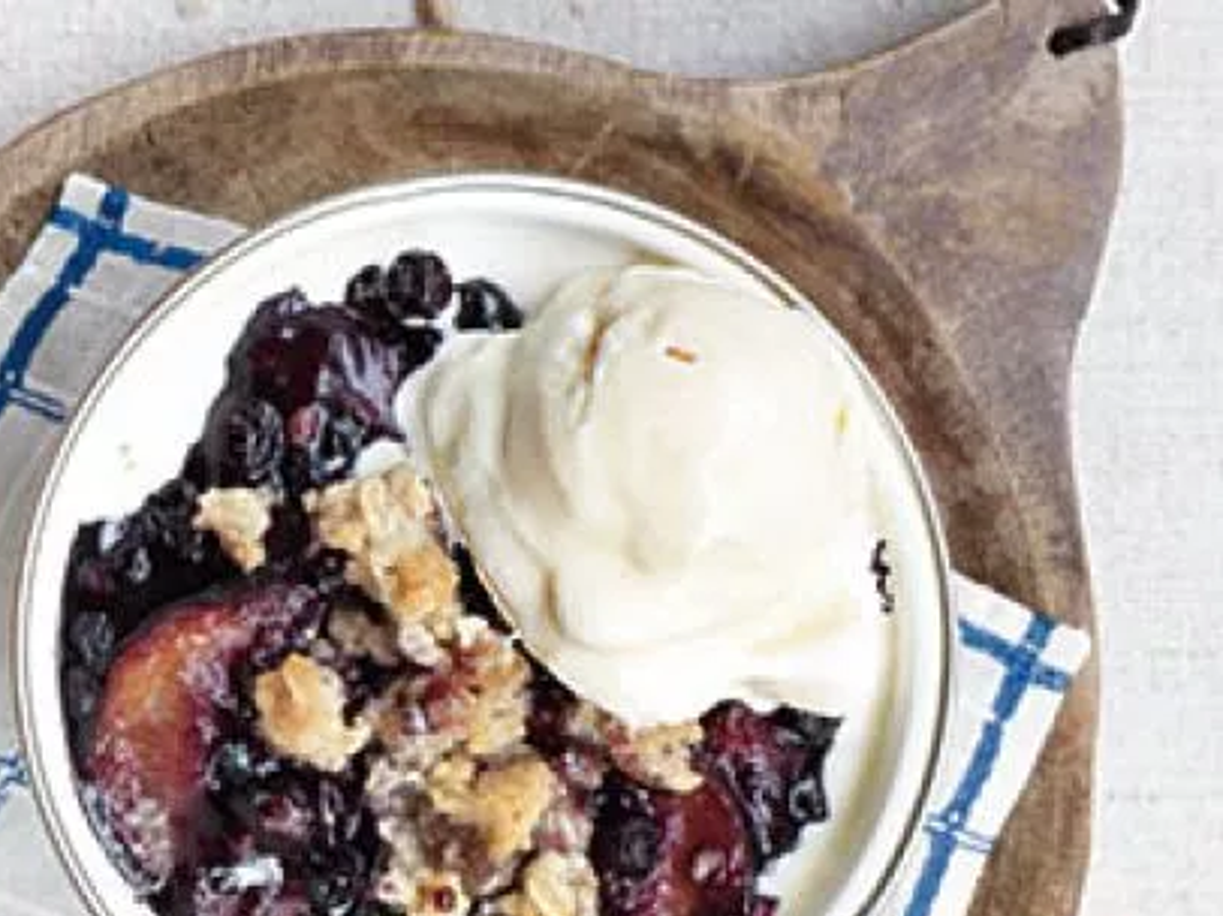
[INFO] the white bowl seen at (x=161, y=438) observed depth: 55.4 centimetres
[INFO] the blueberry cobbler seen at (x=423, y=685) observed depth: 54.6 centimetres
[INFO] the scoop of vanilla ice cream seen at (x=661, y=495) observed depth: 53.3 centimetres
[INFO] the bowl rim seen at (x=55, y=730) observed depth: 55.4 centimetres
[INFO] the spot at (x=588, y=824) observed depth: 55.1 centimetres
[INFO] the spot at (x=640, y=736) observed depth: 54.7 centimetres
